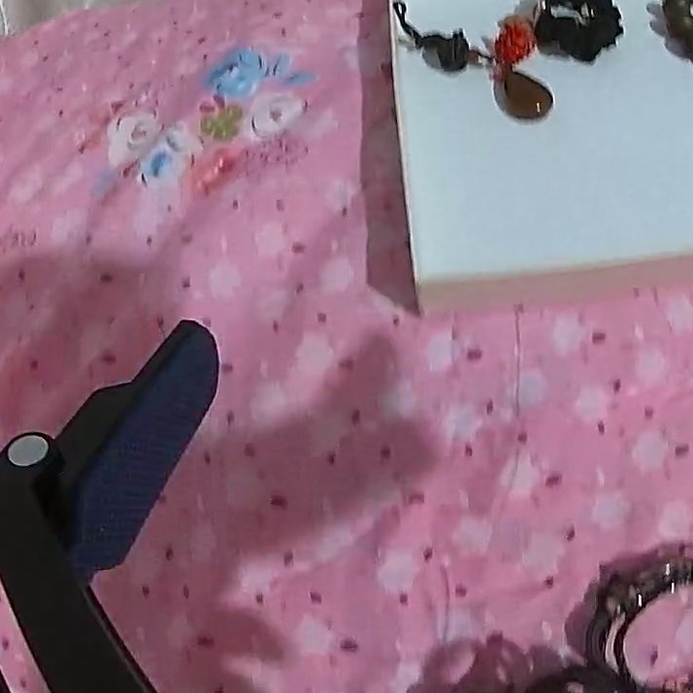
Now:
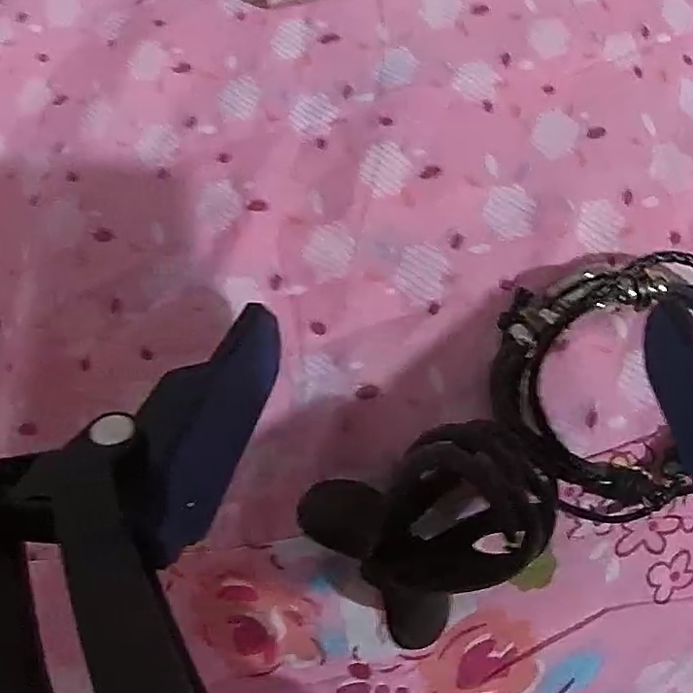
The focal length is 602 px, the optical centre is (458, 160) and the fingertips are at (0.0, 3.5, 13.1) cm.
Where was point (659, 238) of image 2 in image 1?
out of view
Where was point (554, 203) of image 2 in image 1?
[644, 506]
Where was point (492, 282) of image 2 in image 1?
[594, 564]
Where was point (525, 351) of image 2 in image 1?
[614, 618]
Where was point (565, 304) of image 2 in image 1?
[647, 588]
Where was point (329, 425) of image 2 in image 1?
[465, 658]
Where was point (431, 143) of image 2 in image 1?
[555, 456]
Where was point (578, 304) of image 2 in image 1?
[657, 587]
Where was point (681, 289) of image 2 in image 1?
out of view
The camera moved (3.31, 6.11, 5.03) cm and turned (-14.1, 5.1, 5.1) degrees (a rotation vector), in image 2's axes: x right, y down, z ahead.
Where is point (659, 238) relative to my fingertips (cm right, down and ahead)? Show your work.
In image 1: out of view, so can't triangulate
Estimated depth ≈ 16.8 cm
Right of the camera ≈ 5.9 cm
Down from the camera ≈ 2.3 cm
From the fingertips = (right, down, depth) - fingertips = (5.9, 2.3, 16.8) - (0.0, 3.5, 13.1) = (5.9, -1.2, 3.7) cm
Between the fingers? no
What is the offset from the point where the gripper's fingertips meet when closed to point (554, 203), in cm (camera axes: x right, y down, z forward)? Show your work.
In image 1: (644, 506)
Lens distortion: too large to triangulate
Estimated depth ≈ 17.2 cm
Right of the camera = (x - centre x) × depth / focal length = (554 - 458) × 17.2 / 602 = 2.7 cm
Down from the camera = (y - centre y) × depth / focal length = (203 - 160) × 17.2 / 602 = 1.2 cm
From the fingertips = (right, down, depth) - fingertips = (2.7, 1.2, 17.2) - (0.0, 3.5, 13.1) = (2.7, -2.3, 4.1) cm
Between the fingers? no
